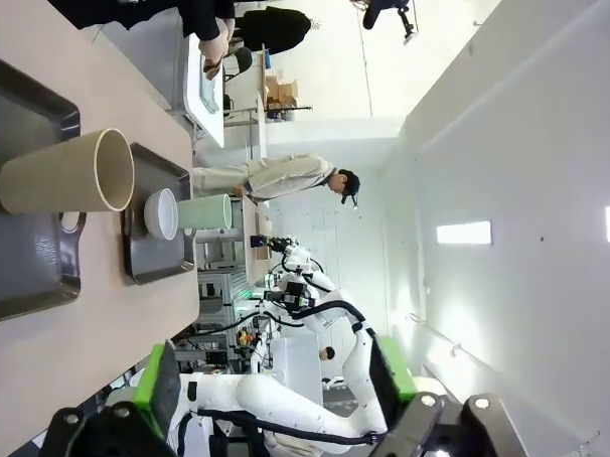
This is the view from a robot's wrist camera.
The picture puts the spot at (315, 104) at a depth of 4.45 m.
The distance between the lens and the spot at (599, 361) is 1.44 m.
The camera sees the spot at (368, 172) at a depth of 5.25 m.
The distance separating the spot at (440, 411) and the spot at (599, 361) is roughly 2.19 m.
